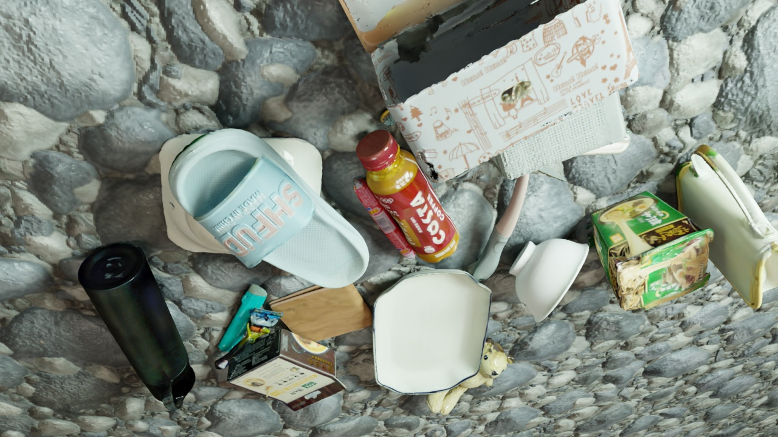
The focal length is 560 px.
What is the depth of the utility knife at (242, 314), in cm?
73.2
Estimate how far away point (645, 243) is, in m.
0.646
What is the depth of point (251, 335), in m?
0.730
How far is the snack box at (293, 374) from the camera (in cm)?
78.5
